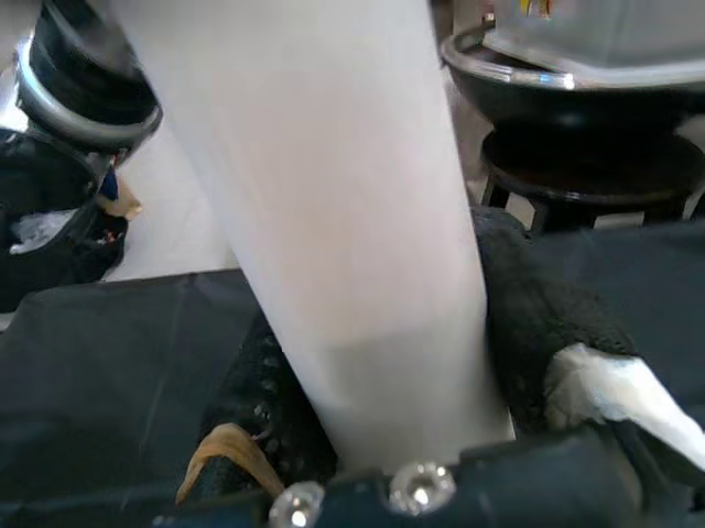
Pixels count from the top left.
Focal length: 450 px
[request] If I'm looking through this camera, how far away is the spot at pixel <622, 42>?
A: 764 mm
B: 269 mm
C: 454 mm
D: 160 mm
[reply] C
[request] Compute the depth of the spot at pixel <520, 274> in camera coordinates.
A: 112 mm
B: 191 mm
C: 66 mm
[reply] C
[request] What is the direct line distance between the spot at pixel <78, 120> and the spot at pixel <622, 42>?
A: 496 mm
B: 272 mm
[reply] A
